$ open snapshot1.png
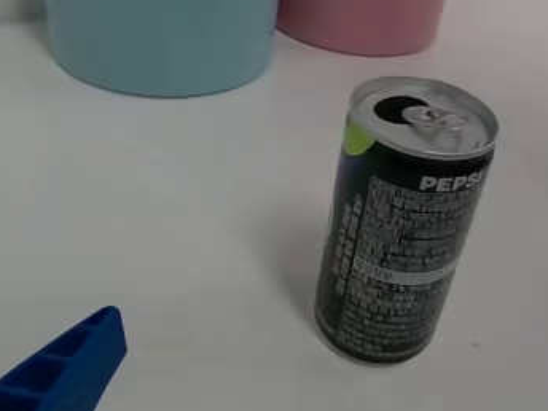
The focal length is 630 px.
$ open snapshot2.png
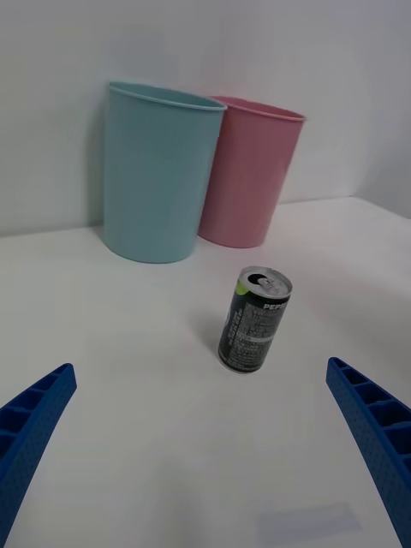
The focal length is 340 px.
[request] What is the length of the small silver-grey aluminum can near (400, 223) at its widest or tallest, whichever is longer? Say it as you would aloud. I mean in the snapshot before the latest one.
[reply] one hundred fourteen millimetres
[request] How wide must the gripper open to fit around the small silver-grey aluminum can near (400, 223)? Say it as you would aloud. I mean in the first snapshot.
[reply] forty-nine millimetres
